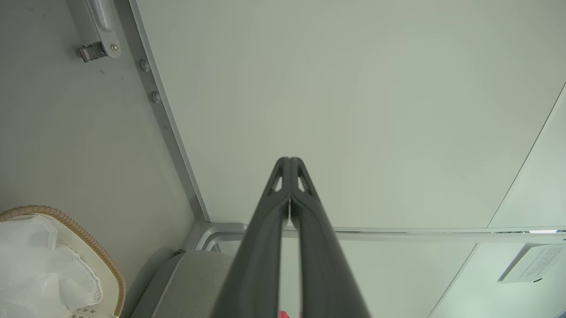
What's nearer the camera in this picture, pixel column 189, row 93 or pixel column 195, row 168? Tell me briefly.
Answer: Pixel column 189, row 93 is in front.
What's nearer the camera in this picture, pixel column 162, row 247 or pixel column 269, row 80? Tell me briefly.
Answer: Pixel column 269, row 80 is in front.
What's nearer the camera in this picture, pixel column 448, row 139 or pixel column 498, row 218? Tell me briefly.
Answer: Pixel column 448, row 139 is in front.
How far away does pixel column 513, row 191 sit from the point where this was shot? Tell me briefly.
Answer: Maybe 25.7 in.
